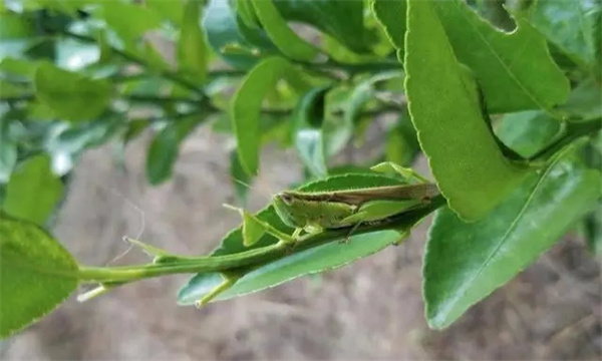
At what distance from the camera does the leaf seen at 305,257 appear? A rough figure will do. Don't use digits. Twenty-nine centimetres.
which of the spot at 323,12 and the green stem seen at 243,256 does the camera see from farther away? The spot at 323,12.
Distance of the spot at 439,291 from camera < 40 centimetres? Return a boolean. True
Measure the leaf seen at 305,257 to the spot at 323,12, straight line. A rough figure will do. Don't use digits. Ten centimetres.
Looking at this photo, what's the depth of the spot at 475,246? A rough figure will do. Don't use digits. Thirty-one centimetres.
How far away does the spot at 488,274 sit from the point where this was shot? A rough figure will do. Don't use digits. Thirty centimetres.
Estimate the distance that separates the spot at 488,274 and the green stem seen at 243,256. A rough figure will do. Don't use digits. Six centimetres.
